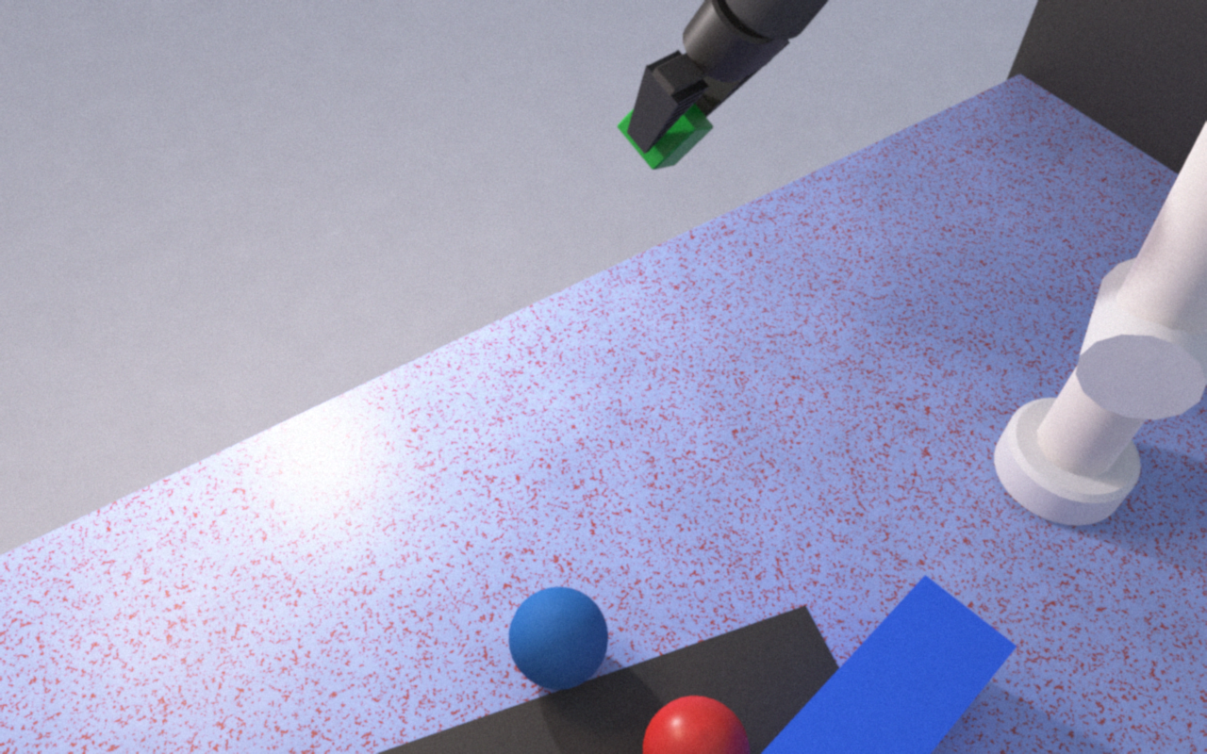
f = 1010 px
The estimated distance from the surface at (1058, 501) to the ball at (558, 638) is 33.7 cm.
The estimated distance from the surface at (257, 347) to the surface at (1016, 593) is 120.9 cm.
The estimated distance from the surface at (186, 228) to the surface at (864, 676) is 149.3 cm.
